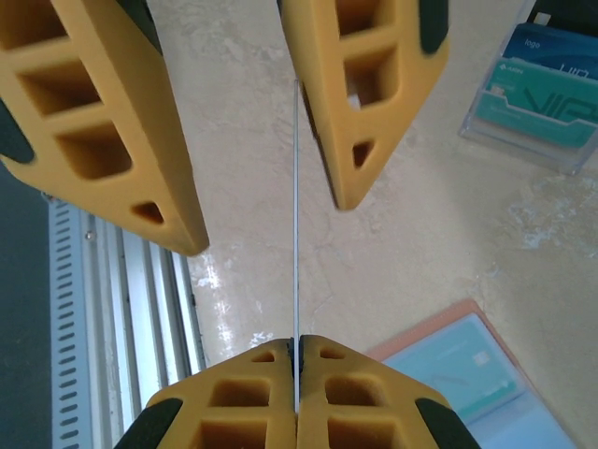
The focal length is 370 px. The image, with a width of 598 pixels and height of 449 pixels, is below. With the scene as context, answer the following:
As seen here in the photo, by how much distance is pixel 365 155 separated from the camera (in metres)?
0.078

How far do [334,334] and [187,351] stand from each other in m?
0.136

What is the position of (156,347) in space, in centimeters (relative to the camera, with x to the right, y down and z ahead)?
(-13.2, 11.8, 34.6)

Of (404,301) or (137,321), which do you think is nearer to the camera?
(404,301)

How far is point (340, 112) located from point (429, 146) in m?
0.317

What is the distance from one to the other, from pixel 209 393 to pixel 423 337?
0.883ft

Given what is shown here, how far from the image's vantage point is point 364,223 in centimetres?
34.6

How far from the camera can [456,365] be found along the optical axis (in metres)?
0.283

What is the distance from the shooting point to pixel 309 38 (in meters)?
0.070

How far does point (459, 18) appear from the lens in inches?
15.98

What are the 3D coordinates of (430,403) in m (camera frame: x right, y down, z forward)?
(0.022, 0.030, 0.061)

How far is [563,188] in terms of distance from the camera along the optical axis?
319mm

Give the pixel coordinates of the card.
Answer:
(296, 215)

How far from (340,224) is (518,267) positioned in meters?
0.154

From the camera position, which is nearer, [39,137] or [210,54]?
[39,137]

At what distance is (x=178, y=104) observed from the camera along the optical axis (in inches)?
17.65

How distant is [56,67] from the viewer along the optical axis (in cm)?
6.2

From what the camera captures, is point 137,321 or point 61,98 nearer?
point 61,98
